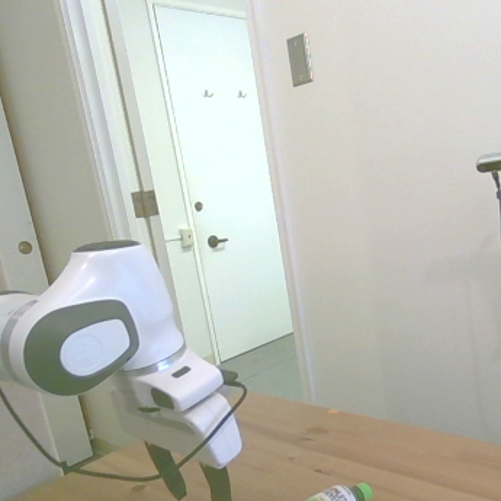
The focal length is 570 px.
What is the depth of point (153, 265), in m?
0.609
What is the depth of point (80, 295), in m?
0.551
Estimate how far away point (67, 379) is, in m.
0.532
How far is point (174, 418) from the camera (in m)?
0.649
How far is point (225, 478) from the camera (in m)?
0.684
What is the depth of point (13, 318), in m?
0.546
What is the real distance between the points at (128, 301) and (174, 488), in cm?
28.7
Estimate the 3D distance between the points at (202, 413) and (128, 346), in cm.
10.4
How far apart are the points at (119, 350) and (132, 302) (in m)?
0.055
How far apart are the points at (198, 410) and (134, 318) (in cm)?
11.6
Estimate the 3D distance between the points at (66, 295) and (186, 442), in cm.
21.1
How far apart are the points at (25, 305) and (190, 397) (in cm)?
18.2
